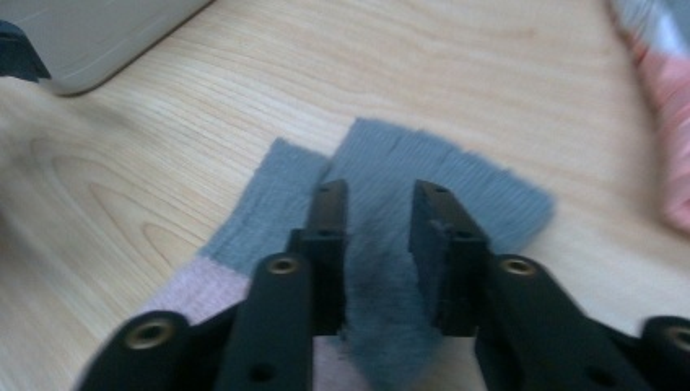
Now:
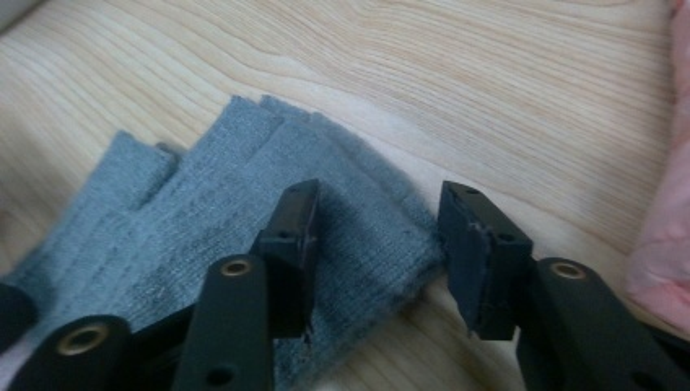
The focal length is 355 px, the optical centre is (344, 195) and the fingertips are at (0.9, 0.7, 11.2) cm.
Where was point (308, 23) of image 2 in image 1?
[381, 71]
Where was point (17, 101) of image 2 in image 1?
[131, 138]
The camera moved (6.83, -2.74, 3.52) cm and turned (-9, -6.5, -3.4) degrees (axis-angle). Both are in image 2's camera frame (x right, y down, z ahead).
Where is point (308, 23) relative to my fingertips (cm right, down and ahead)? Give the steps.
Match in image 1: (381, 71)
Lens distortion: small
With the camera's turn undone = (381, 71) rotated by (9, 6.5, 3.4) degrees = (436, 5)
Shift in x = 436 - 308 = 128 px
Pixels from centre = 436 - 344 = 92 px
Depth = (focal length · move right - pixels from centre · move ahead) / shift = (355 · 6.83 - 92 · 3.52) / 128 = (2424.65 - 323.84) / 128 = 2100.81 / 128 = 16.4 cm
Right of the camera = (x - centre x) · depth / focal length = (308 - 344) · 16.4 / 355 = -1.7 cm
Down from the camera = (y - centre y) · depth / focal length = (23 - 195) · 16.4 / 355 = -7.9 cm
Offset = (right, down, depth) - fingertips = (-1.7, -7.9, 16.4) - (0.9, 0.7, 11.2) = (-2.6, -8.6, 5.2) cm
Between the fingers? no
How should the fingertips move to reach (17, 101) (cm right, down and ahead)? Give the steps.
Match in image 1: (131, 138)
Lens distortion: small
With the camera's turn undone = (131, 138) rotated by (9, 6.5, 3.4) degrees = (181, 73)
Shift in x = 181 - 17 = 164 px
Pixels from centre = 181 - 344 = -163 px
Depth = (focal length · move right - pixels from centre · move ahead) / shift = (355 · 6.83 - (-163) · 3.52) / 164 = (2424.65 - (-573.76)) / 164 = 2998.41 / 164 = 18.3 cm
Right of the camera = (x - centre x) · depth / focal length = (17 - 344) · 18.3 / 355 = -16.9 cm
Down from the camera = (y - centre y) · depth / focal length = (101 - 195) · 18.3 / 355 = -4.8 cm
Offset = (right, down, depth) - fingertips = (-16.9, -4.8, 18.3) - (0.9, 0.7, 11.2) = (-17.8, -5.5, 7.1) cm
Between the fingers? no
